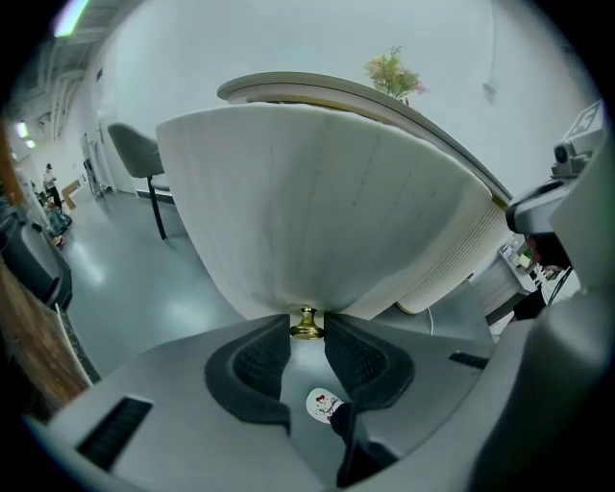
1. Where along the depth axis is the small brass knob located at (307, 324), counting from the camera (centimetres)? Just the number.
9.8
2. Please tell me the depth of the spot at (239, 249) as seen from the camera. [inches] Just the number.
3.4
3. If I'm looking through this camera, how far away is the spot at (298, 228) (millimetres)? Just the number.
70
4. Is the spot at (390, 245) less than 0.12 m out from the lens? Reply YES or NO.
YES
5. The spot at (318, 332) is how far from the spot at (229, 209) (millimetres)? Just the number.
101
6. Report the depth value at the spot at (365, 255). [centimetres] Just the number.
7.4
